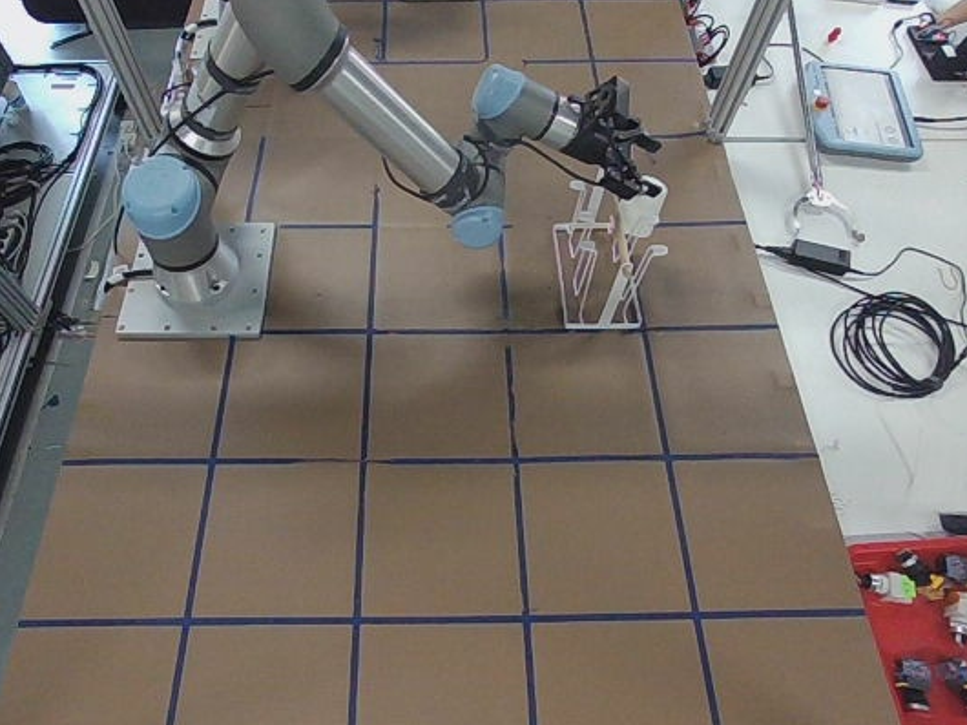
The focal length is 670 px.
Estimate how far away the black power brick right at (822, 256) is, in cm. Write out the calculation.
Edge pixels: (791, 248), (853, 264)
Physical size ≈ 12.3 cm
Size in the image = √((853 − 791)² + (264 − 248)²) = 64 px
Depth = focal length × physical size ÷ size in the image = 670 × 12.3 ÷ 64 = 128.8 cm
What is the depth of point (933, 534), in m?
1.062
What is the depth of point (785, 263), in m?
1.338
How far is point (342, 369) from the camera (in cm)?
114.6
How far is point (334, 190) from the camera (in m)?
1.349
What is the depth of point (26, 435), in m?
1.966
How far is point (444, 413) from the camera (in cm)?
110.7
